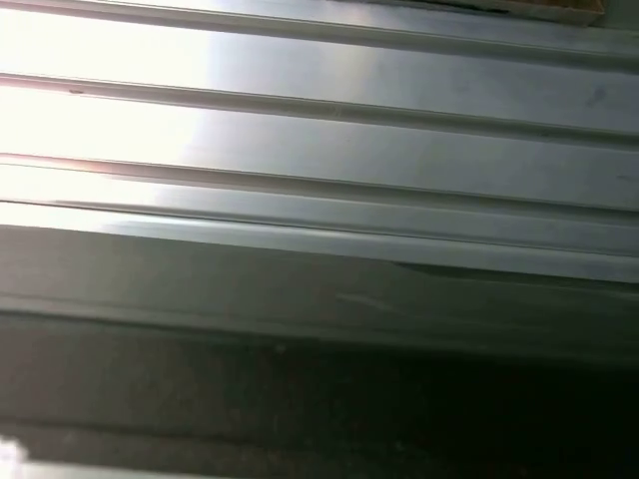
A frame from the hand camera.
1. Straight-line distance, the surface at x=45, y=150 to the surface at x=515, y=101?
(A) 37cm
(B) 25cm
(B) 25cm
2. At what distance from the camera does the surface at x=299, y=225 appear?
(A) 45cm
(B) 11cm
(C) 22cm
(C) 22cm
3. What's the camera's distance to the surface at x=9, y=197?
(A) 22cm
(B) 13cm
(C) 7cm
(A) 22cm
